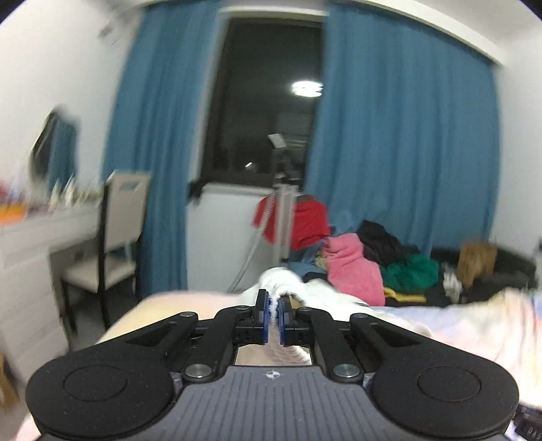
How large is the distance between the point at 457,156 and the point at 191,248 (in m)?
2.293

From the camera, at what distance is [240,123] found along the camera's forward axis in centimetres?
181.3

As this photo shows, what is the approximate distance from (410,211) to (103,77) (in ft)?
8.630

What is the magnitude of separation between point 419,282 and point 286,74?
1749 millimetres

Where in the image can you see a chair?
(115, 237)

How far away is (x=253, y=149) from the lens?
72.36 inches

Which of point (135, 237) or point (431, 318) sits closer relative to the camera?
point (431, 318)

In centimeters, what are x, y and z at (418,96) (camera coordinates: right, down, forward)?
(114.8, -110.7, 152.6)

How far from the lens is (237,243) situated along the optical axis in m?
1.865

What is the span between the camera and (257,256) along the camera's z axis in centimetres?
183.2

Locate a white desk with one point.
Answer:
[34, 237]

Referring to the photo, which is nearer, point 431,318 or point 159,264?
point 431,318

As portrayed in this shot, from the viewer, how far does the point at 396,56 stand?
147.0cm

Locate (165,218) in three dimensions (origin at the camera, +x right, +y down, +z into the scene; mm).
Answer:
(-793, -138, 1742)

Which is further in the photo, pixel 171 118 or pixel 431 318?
pixel 171 118

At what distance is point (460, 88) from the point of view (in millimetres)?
1435

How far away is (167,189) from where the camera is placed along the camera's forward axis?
1.695 metres

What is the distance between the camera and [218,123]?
182.0cm

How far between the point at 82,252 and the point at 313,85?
7.214 feet
